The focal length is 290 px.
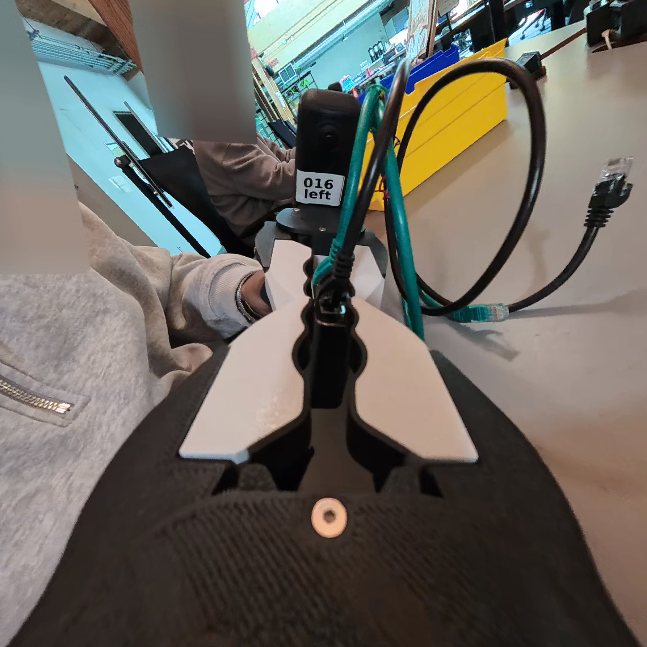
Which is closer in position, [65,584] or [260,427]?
[65,584]

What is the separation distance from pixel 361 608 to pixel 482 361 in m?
0.179

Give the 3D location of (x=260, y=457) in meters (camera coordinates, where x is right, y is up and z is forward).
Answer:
(-0.014, -0.030, 0.067)

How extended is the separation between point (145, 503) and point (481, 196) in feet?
1.329

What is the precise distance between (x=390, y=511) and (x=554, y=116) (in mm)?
556

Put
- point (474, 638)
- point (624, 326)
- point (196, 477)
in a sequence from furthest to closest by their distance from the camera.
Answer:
point (624, 326) > point (196, 477) > point (474, 638)

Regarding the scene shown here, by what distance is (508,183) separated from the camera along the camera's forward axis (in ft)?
1.075

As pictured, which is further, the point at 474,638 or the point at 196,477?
the point at 196,477

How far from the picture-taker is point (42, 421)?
180mm

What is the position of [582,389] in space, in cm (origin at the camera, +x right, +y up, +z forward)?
(13.5, -3.4, 14.9)

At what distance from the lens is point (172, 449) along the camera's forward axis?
2.63 inches

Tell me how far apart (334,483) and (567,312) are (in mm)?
184

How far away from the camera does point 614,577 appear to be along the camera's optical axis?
0.341 ft

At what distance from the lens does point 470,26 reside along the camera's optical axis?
2874 mm

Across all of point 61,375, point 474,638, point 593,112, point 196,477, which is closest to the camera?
point 474,638

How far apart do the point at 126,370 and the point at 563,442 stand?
0.281m

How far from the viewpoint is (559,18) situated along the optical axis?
7.099 ft

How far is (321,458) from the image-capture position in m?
0.204

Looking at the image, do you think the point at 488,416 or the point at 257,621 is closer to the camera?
the point at 257,621

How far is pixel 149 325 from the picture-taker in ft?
1.034

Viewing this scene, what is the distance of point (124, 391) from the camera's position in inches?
8.64

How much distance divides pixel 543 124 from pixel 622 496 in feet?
0.511

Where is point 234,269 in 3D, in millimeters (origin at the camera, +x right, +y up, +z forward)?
(-108, 67, 356)
